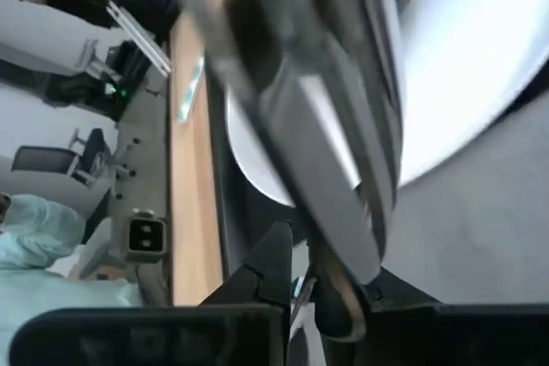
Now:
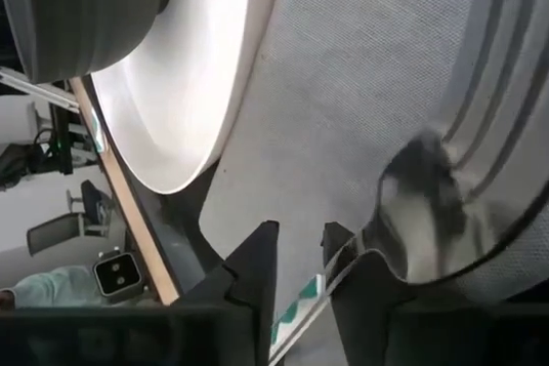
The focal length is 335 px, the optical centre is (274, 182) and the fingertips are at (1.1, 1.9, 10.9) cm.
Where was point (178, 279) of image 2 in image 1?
[228, 269]
